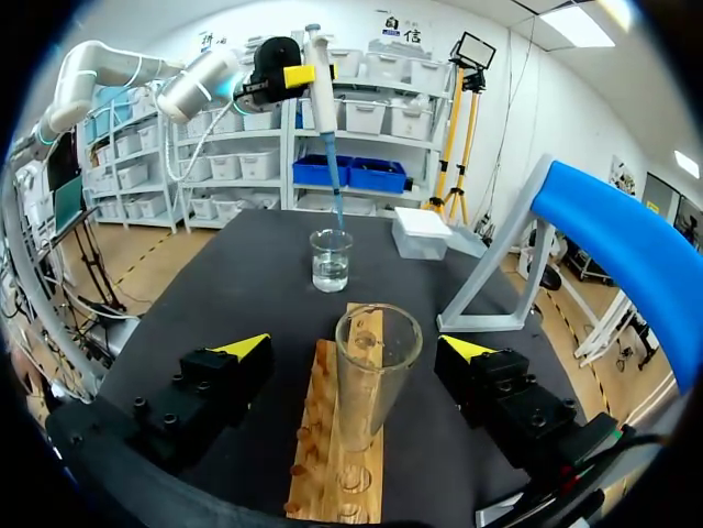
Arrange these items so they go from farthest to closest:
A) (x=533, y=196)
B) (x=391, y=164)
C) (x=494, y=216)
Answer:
(x=494, y=216) → (x=391, y=164) → (x=533, y=196)

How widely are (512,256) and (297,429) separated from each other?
2712 millimetres

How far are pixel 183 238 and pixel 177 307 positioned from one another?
2.183m

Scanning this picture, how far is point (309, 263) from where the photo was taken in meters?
0.432

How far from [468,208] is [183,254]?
113.00 inches

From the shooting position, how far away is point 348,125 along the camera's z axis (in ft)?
4.694

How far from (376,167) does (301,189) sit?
27.52 inches

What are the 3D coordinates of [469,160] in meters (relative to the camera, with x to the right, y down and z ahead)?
(1.145, -0.980, 2.004)

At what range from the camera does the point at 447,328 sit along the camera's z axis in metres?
0.308

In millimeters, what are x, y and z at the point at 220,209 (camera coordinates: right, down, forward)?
(-1258, -438, 1849)

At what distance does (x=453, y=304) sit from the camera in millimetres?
302

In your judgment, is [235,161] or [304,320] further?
[235,161]

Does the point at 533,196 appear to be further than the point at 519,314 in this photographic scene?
No

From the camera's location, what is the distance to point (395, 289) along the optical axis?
0.390 meters

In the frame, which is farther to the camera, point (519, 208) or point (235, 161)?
point (235, 161)

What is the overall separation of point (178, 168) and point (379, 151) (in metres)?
1.964

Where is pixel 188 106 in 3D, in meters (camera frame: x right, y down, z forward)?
(-0.306, -0.275, 0.270)

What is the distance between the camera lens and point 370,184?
164.8 cm

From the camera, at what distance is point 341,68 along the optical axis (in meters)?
1.235

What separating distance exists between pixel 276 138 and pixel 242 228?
178.9cm

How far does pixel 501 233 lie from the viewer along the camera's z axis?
0.786 ft

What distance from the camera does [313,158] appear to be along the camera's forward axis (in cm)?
199.9

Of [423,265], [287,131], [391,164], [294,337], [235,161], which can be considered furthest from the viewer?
[391,164]
